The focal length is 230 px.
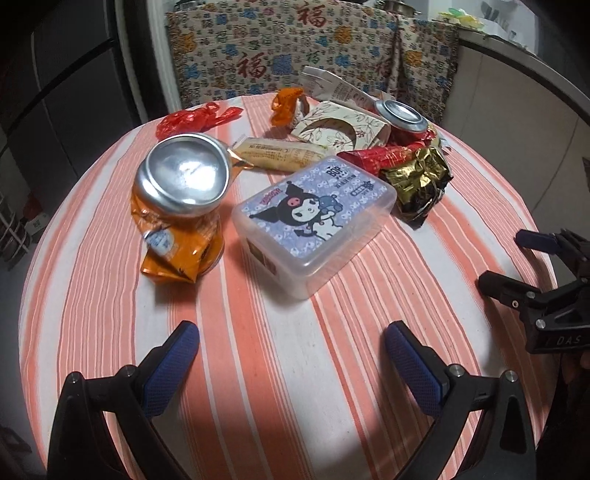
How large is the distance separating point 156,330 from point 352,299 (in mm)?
129

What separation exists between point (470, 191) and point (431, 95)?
764 mm

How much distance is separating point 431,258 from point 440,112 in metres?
0.860

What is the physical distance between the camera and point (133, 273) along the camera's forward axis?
0.149 metres

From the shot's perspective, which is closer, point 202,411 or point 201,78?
point 202,411

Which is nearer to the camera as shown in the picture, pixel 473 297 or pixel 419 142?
pixel 473 297

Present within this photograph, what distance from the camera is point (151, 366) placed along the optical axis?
0.071 metres

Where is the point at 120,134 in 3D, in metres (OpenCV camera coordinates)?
(-0.759, -0.525, 0.682)

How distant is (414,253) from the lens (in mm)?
152

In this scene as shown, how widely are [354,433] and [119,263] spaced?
0.692 ft

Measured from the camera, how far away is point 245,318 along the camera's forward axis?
0.425 feet

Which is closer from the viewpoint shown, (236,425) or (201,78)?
(236,425)

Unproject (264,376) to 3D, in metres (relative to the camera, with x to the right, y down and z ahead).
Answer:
(-0.015, 0.066, 0.109)

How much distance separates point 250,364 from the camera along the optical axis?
11.3cm

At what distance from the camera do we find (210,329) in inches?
4.93

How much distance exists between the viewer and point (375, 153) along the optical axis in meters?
0.160

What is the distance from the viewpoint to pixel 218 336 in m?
0.123

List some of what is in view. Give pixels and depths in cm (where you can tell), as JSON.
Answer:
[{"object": "floral paper carton", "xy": [339, 127], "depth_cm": 19.8}, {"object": "red foil packet", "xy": [383, 157], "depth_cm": 15.9}, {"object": "orange plastic scrap", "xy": [285, 105], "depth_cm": 21.6}, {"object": "beige snack wrapper", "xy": [280, 153], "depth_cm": 18.9}, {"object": "crushed orange can", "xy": [179, 206]}, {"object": "crumpled gold-and-black bag", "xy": [420, 184]}]
